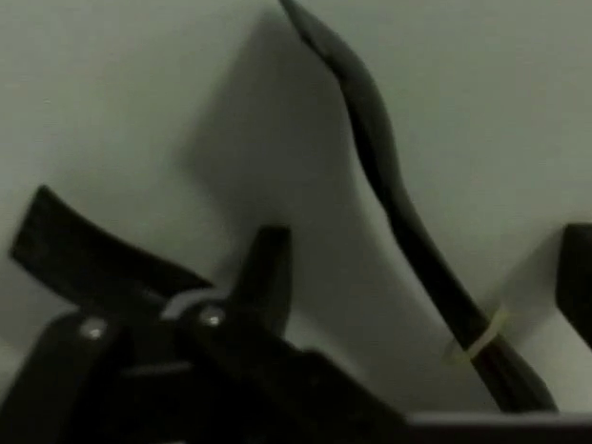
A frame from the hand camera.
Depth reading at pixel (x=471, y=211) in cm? 16.3
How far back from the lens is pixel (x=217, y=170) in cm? 15.2
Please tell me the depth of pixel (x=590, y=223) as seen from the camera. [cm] 16.7
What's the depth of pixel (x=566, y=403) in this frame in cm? 20.0
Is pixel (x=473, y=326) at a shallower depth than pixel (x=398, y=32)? no
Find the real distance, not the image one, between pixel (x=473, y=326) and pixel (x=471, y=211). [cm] 3.2
